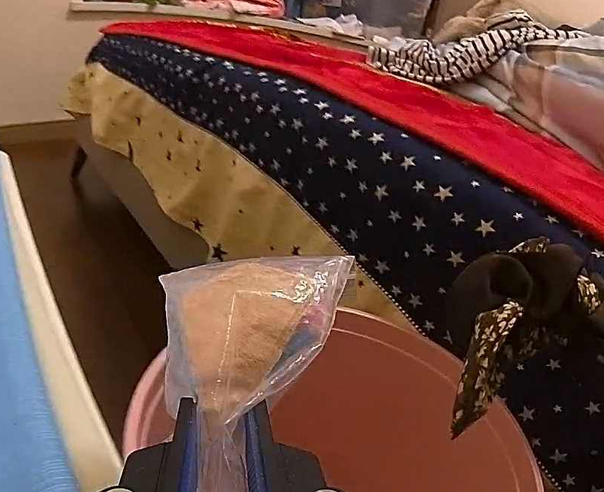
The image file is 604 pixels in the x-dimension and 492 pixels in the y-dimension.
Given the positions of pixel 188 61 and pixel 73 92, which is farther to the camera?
pixel 73 92

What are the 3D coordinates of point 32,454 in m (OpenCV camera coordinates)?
(-0.114, 0.089, 0.160)

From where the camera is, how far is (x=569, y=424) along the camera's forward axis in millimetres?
246

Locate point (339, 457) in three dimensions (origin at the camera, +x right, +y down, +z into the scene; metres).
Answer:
(0.036, 0.175, 0.362)

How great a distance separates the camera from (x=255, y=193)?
46.8 centimetres

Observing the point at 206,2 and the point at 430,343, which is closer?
the point at 430,343

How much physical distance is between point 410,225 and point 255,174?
188mm

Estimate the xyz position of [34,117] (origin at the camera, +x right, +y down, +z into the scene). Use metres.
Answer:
(-0.885, -0.464, 1.346)

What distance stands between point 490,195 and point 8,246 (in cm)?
33.8

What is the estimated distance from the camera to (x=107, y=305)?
811mm

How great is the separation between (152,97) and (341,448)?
569 mm

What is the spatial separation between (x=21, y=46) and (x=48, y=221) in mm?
689

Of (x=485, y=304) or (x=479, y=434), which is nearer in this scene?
(x=485, y=304)

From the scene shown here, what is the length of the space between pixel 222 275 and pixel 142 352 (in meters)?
0.673

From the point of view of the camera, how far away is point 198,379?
0.113m

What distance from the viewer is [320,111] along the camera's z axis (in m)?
0.414

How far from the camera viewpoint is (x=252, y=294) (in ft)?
0.421

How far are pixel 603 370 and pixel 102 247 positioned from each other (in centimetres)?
99.9

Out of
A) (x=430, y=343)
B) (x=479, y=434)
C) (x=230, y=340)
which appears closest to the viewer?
(x=230, y=340)

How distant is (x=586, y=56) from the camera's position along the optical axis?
0.554 meters

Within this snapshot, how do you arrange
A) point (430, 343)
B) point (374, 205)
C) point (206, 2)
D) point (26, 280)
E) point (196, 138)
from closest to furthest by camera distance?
point (26, 280) → point (430, 343) → point (374, 205) → point (196, 138) → point (206, 2)

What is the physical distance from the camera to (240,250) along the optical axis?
48.7cm

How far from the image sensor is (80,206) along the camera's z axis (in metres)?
1.101
